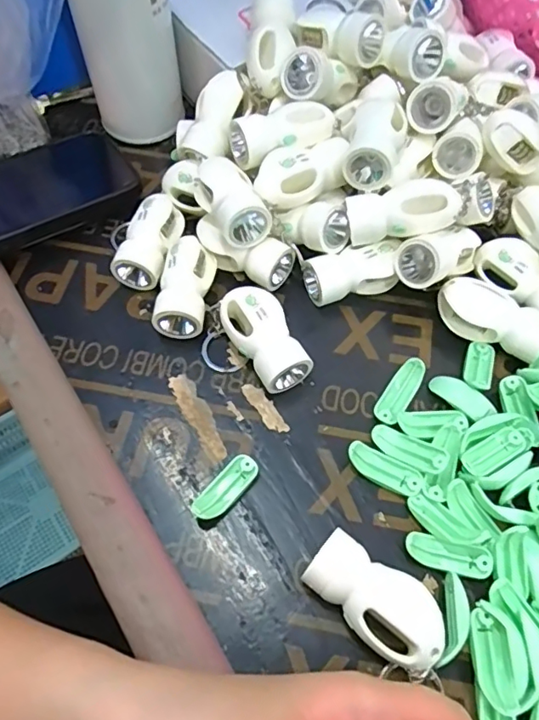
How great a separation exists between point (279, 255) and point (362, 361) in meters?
0.08

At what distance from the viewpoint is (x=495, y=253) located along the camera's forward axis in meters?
0.34

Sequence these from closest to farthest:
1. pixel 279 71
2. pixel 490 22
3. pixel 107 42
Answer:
1. pixel 279 71
2. pixel 107 42
3. pixel 490 22

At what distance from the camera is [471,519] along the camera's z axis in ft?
0.90

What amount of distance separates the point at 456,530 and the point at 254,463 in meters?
0.11

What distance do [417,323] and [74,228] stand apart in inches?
9.32

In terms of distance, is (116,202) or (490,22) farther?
(490,22)

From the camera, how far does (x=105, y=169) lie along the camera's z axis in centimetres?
41.6

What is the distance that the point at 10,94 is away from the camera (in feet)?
1.11

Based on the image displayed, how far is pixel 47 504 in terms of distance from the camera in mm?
859

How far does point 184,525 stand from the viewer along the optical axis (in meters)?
0.28

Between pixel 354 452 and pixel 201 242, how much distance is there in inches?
6.45

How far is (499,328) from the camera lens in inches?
12.34

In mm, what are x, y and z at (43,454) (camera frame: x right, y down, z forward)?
(-120, 50, 286)

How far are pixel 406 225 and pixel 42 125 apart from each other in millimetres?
285

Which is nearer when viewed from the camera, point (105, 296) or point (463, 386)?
point (463, 386)

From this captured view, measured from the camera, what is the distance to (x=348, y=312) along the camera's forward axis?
34.3cm

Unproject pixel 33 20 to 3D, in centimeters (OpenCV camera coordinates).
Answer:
(-12.7, -18.2, 29.0)

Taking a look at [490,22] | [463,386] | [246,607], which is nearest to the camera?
[246,607]

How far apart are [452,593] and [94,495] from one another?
0.594 feet

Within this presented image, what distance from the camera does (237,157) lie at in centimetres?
34.3

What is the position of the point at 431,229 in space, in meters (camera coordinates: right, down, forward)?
(0.096, -0.078, 0.320)
